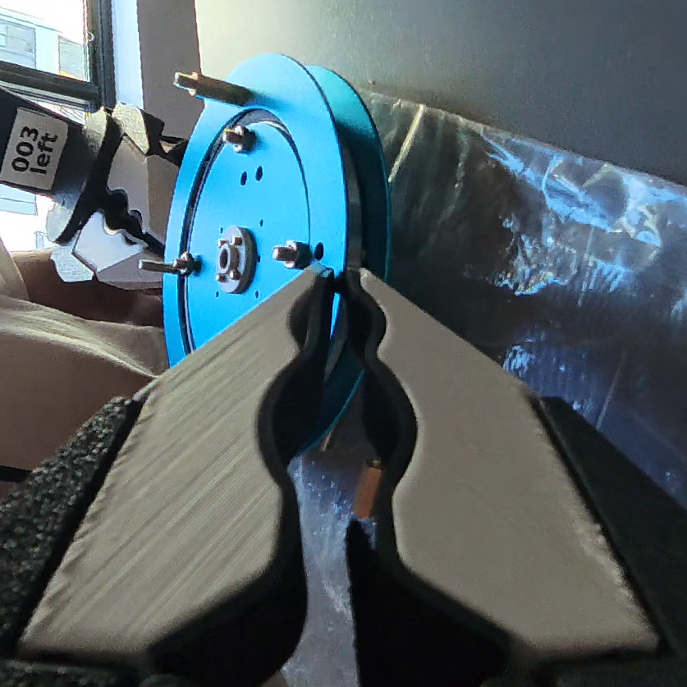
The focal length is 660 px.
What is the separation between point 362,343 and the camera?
12.7cm

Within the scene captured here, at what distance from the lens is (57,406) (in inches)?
15.88

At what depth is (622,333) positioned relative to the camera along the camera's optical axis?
12.2cm

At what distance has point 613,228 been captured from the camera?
124 millimetres

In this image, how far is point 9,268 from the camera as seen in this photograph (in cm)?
49.9

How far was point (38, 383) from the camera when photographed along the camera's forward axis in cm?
40.3

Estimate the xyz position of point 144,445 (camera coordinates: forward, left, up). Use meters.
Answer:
(0.087, 0.026, -0.013)

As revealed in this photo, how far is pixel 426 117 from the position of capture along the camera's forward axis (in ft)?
0.556

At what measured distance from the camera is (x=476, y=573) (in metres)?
0.071

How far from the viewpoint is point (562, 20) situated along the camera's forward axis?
13.6 cm
